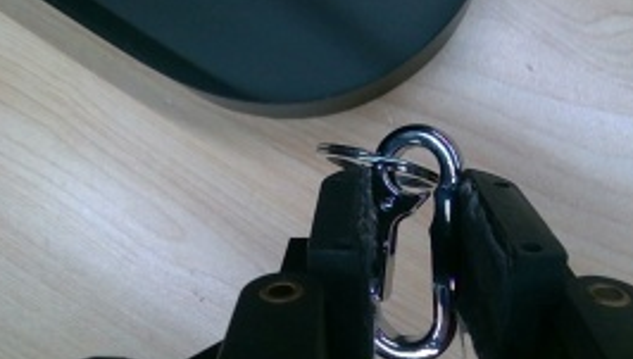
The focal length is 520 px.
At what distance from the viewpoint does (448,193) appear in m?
0.101

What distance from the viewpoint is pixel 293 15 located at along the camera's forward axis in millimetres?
205

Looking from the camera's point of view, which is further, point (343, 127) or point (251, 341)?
point (343, 127)

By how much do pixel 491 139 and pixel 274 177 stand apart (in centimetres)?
8.4

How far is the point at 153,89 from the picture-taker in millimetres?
212

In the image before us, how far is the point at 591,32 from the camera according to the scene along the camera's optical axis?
0.620 feet

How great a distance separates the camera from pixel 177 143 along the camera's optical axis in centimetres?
20.9

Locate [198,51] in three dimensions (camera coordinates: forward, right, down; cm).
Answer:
(20.9, -4.5, -5.0)

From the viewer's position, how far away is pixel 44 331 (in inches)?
8.34

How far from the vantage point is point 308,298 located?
7.2 centimetres

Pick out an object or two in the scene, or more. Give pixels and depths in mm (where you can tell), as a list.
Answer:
- thin key ring (374, 155)
- small metal carabiner clip (415, 255): 193 mm

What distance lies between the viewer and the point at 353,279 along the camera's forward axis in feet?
0.253

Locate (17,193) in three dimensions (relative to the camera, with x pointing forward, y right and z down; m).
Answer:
(0.217, -0.117, 0.006)

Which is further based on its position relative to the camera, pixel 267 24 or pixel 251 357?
pixel 267 24

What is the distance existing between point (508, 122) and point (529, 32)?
36 mm

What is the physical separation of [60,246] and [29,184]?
0.028 m

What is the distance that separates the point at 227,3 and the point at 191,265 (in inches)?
4.05
